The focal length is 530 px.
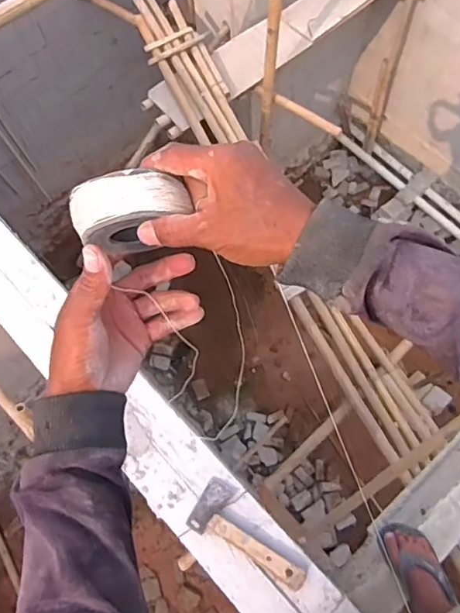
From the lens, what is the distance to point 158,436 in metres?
1.054

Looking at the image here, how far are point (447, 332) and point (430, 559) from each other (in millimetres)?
1054

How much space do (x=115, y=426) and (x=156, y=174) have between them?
0.640ft

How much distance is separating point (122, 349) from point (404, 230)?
0.771ft

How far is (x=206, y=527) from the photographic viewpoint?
95.3 centimetres

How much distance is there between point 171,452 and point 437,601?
0.677 metres

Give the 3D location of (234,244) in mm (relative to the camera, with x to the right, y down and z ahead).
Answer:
(3, -42, 361)

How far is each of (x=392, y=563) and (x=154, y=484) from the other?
23.93 inches

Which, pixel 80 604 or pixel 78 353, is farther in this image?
pixel 78 353

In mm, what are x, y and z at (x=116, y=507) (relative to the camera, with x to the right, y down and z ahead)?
(-82, 146, 383)

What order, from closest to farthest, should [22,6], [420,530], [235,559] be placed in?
1. [235,559]
2. [420,530]
3. [22,6]

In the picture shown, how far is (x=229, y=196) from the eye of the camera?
0.359 meters

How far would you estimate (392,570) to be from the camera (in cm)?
121.2

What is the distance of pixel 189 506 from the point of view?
1.000m

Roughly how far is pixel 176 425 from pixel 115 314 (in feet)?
2.151

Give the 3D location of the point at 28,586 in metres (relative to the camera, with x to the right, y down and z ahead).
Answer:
(-0.136, 0.188, 0.355)

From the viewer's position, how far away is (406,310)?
1.135ft

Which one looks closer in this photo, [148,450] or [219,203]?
[219,203]

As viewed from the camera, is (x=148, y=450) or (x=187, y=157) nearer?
(x=187, y=157)

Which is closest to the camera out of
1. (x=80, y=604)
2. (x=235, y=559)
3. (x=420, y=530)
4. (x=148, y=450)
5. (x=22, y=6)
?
(x=80, y=604)

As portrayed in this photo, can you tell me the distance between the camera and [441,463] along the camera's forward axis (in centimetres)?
147.6

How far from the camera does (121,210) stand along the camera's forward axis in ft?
1.240

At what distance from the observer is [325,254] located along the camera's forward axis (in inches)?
13.67
